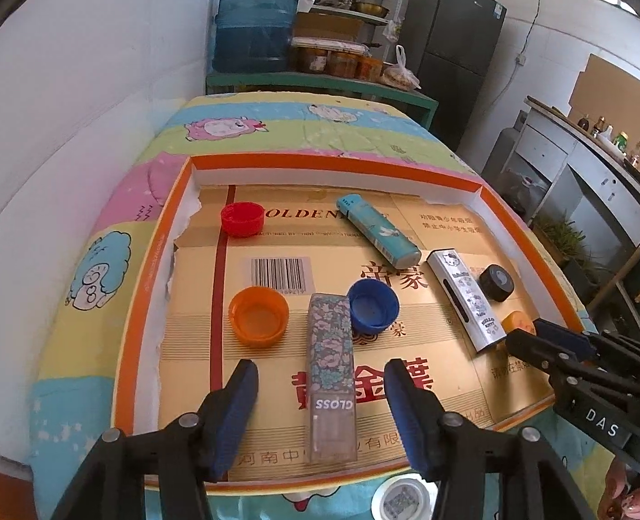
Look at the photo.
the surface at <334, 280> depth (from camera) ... 168 millimetres
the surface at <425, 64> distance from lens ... 1465 millimetres
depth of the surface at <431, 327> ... 159 millimetres
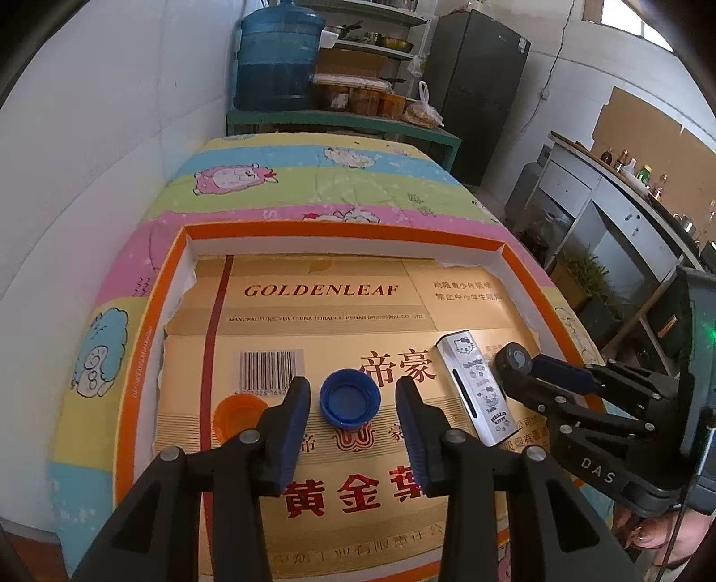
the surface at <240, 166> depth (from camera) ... 343 millimetres
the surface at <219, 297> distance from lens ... 174 millimetres
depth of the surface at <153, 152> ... 245 millimetres
